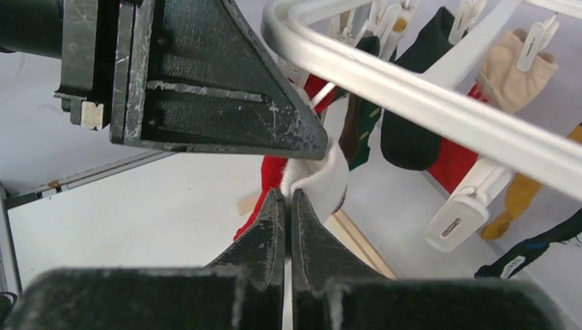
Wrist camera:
- Depth-wise, which is further back, the surface at x=569, y=185 or the surface at x=355, y=85?
- the surface at x=355, y=85
- Quick one: the surface at x=175, y=261 nearer the lens than the surface at x=277, y=79?
- no
- What is the true 3D distance from the surface at x=339, y=244 to the surface at x=68, y=215 (inches)?
- 24.6 in
- Camera-to-surface at x=393, y=96 range (inches)?
- 5.6 in
